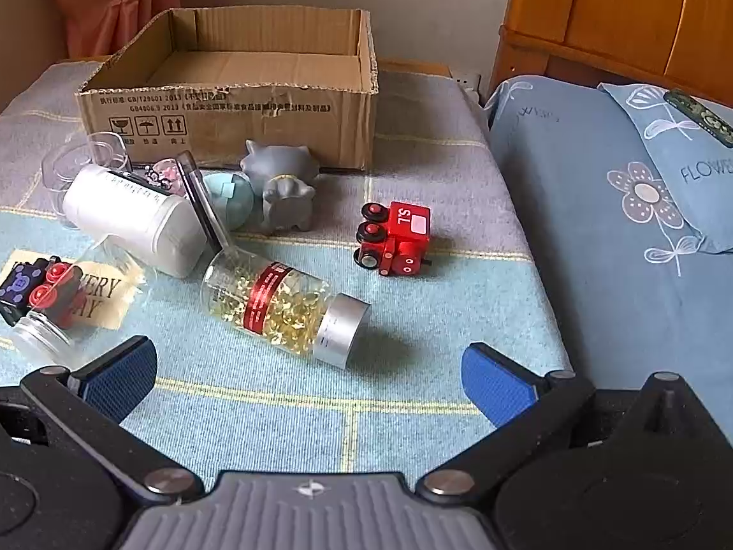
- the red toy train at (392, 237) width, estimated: 5.0 cm
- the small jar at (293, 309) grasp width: 4.3 cm
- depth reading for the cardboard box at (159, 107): 36.6 cm
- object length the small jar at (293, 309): 9.2 cm
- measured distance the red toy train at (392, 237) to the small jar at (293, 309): 9.7 cm
